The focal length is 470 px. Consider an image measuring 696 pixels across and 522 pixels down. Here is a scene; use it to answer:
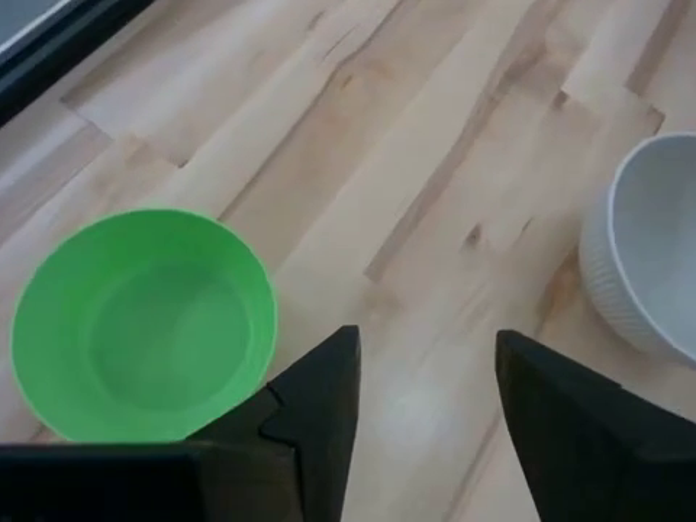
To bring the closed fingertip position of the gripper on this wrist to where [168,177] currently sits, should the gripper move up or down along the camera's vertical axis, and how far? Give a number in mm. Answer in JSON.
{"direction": "up", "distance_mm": 76}

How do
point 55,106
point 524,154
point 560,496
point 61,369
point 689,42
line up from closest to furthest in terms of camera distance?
point 560,496 < point 61,369 < point 55,106 < point 524,154 < point 689,42

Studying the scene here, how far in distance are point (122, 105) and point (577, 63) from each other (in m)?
0.409

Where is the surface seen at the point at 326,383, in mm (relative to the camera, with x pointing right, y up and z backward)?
(-3, -20, -77)

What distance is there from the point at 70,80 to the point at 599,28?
1.611ft

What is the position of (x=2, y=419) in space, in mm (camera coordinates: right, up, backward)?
(-178, -82, -254)

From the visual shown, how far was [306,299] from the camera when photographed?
309 millimetres

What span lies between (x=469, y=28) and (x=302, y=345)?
1.109 ft

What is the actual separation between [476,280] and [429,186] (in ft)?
0.267

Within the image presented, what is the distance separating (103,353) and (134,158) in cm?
13.0

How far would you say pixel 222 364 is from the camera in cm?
28.0

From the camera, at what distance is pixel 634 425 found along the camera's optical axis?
0.060 m

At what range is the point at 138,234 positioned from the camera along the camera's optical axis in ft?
0.910

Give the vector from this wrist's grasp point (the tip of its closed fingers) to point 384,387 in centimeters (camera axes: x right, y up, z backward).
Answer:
(0.5, -6.0, -18.9)

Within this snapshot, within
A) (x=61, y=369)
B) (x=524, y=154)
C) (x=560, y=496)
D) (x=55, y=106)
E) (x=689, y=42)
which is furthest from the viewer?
(x=689, y=42)

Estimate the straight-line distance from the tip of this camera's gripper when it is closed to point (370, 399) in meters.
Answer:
0.196

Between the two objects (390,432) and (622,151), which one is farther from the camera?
(622,151)

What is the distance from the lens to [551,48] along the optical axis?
449 millimetres

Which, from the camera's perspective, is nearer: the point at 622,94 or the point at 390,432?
the point at 390,432

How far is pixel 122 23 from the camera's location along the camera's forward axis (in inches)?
14.20

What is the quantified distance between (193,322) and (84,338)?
2.25 inches

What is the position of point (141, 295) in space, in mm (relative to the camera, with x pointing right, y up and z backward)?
(-121, -20, -287)

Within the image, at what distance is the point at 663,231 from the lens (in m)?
0.337

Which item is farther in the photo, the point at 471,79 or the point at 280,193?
the point at 471,79

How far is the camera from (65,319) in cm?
26.4

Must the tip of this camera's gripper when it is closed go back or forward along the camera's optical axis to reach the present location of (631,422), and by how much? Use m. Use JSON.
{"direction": "back", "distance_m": 0.047}

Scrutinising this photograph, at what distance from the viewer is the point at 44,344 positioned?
9.74 inches
